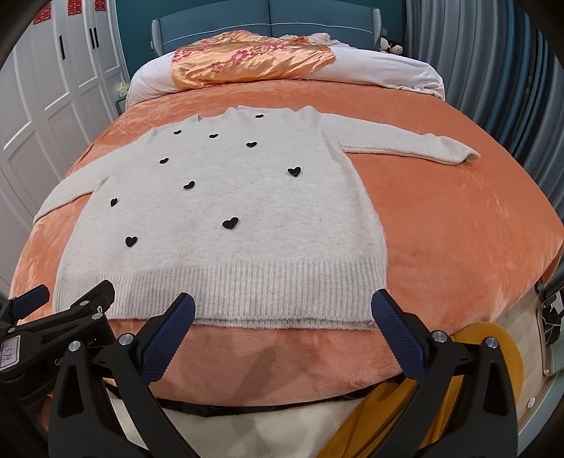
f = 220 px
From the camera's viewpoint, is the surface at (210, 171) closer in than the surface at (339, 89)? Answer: Yes.
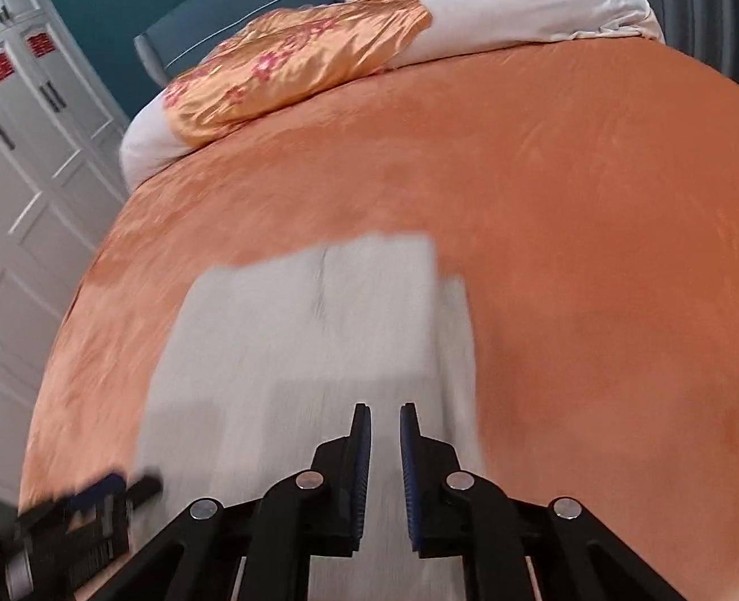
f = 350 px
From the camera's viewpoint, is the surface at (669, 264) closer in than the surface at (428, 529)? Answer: No.
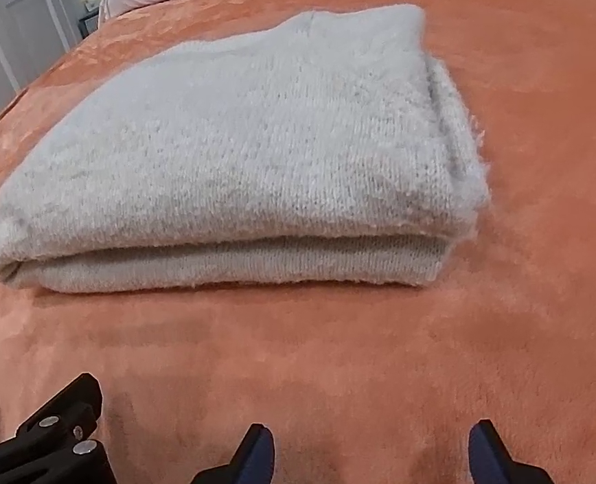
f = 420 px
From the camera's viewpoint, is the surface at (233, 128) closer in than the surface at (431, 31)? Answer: Yes.
